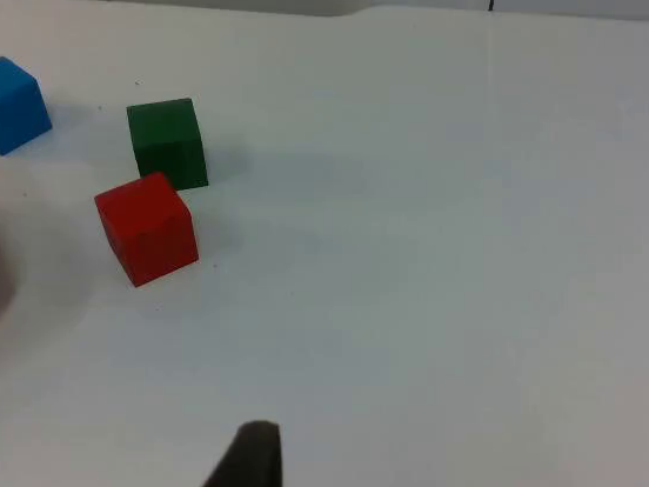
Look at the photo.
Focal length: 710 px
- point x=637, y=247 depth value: 0.527 meters
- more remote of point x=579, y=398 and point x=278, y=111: Point x=278, y=111
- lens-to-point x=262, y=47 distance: 0.696 meters
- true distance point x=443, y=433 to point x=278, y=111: 0.328 meters
